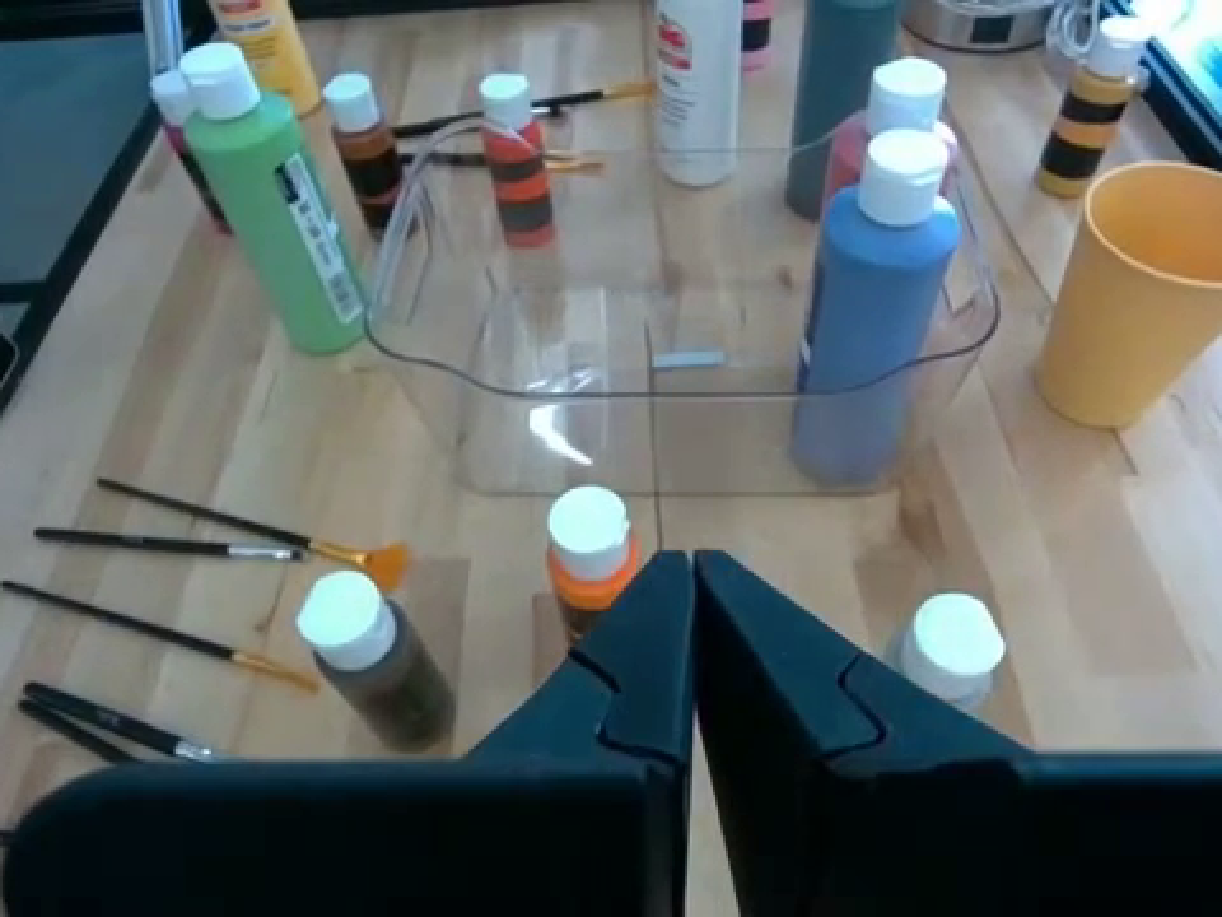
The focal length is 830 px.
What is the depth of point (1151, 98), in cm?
57.0
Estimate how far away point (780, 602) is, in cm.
8.8
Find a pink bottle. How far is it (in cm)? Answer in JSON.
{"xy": [912, 80], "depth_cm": 30.4}
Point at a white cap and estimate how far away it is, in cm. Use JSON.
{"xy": [344, 620], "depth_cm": 26.2}
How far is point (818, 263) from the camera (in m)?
0.321
